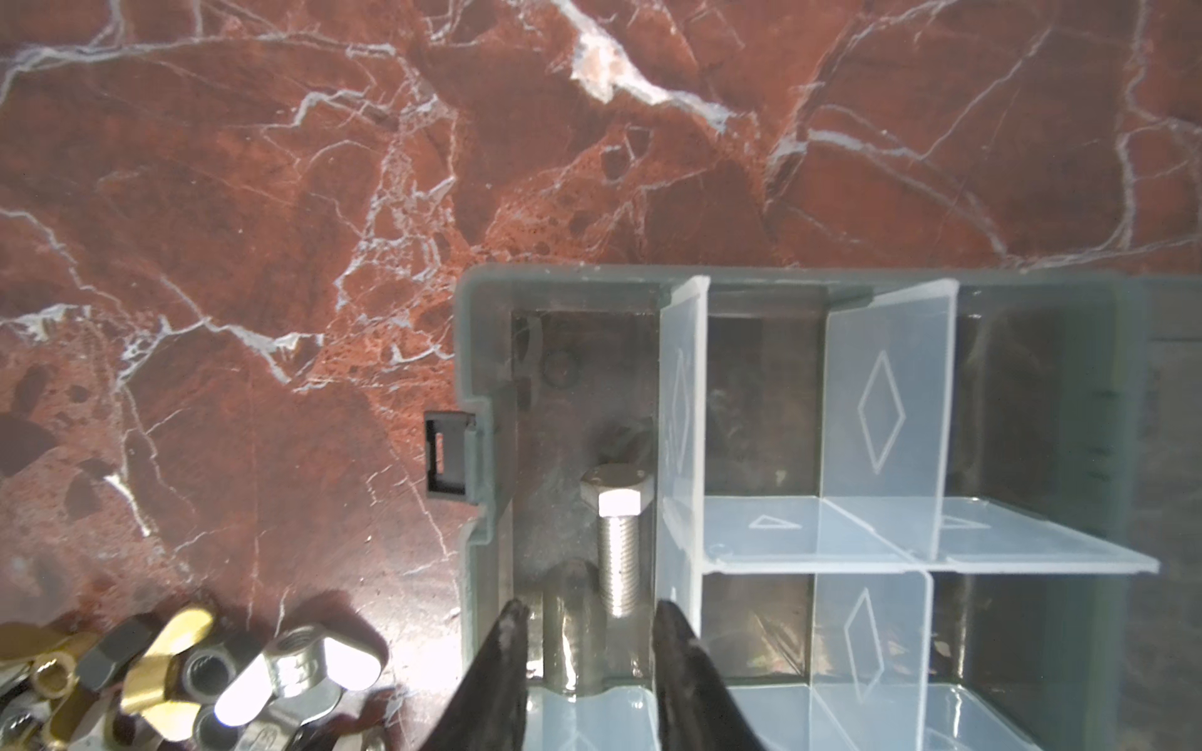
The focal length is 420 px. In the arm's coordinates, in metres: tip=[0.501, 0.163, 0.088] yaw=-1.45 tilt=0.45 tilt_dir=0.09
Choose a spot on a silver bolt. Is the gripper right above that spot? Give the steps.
Silver bolt: at (615, 486)
Going straight down, the gripper lands at: (589, 511)
Error right in the picture ≈ 0.009 m
Error up in the picture ≈ 0.015 m
Picture right, in the arm's axes = (cos(yaw), sin(yaw)) = (cos(-1.45), sin(-1.45)) = (0.121, -0.993)
Picture up, in the arm's axes = (-sin(yaw), cos(yaw)) = (0.993, 0.121)
Move = error right × picture right + error up × picture up = 0.009 × (0.121, -0.993) + 0.015 × (0.993, 0.121) = (0.016, -0.007) m
Target = tip + move = (0.501, 0.163) + (0.016, -0.007) = (0.517, 0.156) m
Distance to move = √(0.016² + (-0.007)²) = 0.017 m
Lined up (within 0.02 m)? 0.017 < 0.02, so yes
